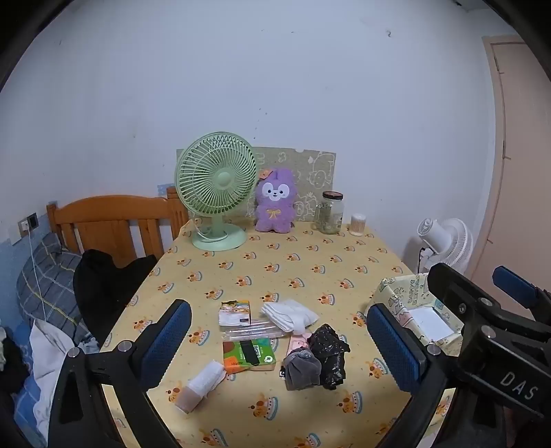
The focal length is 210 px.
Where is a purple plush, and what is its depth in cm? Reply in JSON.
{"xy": [273, 199], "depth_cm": 68.8}
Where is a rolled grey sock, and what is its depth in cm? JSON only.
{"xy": [302, 368], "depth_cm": 22.9}
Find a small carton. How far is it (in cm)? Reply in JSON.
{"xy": [235, 311], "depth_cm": 32.2}
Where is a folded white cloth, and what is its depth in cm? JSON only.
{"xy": [289, 314], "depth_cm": 31.2}
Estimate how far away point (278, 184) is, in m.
0.700
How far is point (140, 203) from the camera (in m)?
0.719
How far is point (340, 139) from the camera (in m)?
0.701
